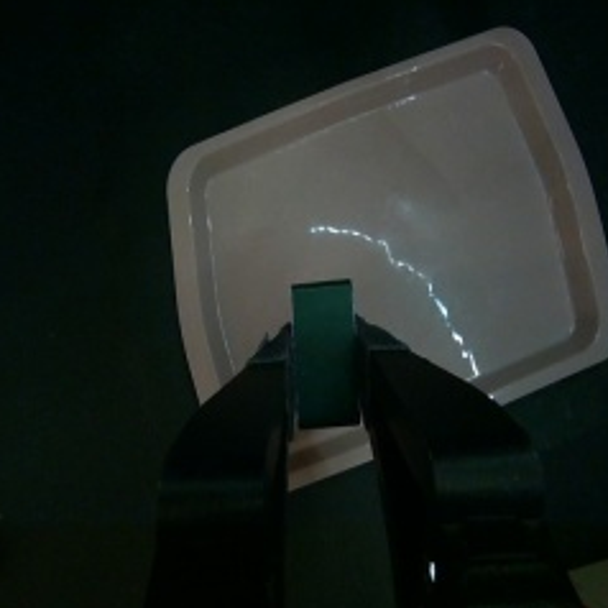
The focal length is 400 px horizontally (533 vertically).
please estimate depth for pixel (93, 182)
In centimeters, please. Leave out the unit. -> 23
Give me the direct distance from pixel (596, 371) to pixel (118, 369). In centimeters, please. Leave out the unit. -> 25
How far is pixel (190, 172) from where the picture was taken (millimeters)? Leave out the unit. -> 216
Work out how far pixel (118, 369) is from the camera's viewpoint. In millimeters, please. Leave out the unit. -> 209
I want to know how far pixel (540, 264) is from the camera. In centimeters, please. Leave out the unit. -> 21
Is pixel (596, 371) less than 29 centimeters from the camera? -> yes
